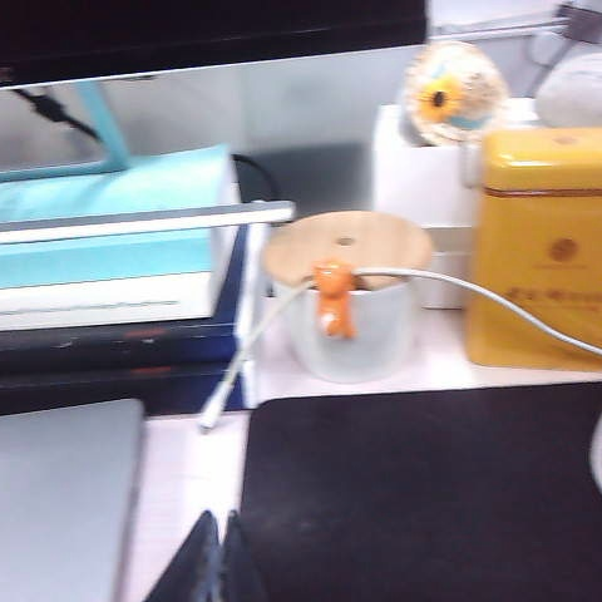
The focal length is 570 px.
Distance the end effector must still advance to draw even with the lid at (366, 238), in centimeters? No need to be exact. 26 cm or so.
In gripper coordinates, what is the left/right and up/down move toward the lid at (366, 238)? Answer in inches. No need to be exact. Move 2 in to the right and 3 in down.
